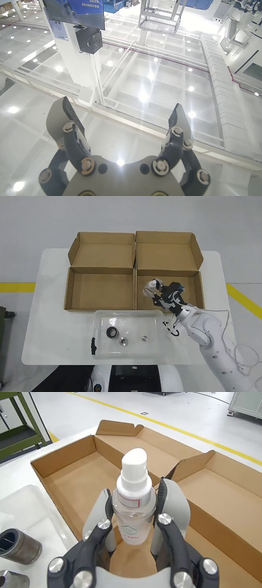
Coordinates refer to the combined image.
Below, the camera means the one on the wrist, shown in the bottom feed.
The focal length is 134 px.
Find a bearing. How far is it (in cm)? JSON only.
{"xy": [17, 546], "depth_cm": 21.8}
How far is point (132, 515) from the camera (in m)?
0.106
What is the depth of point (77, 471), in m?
0.425
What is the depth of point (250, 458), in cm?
141.2
